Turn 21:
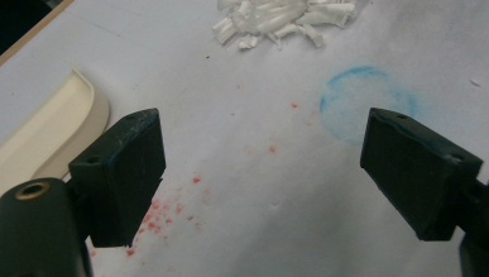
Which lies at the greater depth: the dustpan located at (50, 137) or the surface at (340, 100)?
dustpan located at (50, 137)
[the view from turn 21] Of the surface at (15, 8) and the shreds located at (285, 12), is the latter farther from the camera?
No
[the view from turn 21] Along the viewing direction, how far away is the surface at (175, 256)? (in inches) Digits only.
5.3
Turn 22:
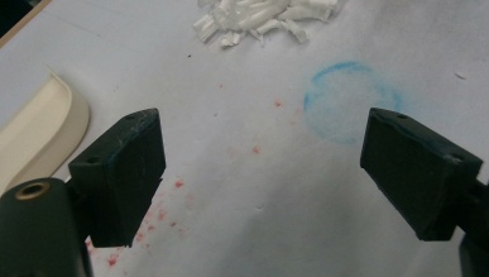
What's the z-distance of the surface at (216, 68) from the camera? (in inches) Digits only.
7.1
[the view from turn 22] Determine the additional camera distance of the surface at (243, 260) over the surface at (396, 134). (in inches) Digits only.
1.4
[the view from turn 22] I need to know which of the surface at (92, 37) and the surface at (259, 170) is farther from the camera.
surface at (92, 37)
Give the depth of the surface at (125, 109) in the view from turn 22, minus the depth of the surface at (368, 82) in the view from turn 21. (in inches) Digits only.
1.9
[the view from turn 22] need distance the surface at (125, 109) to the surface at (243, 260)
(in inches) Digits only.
5.3
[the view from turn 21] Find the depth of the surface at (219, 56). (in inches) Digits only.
7.9
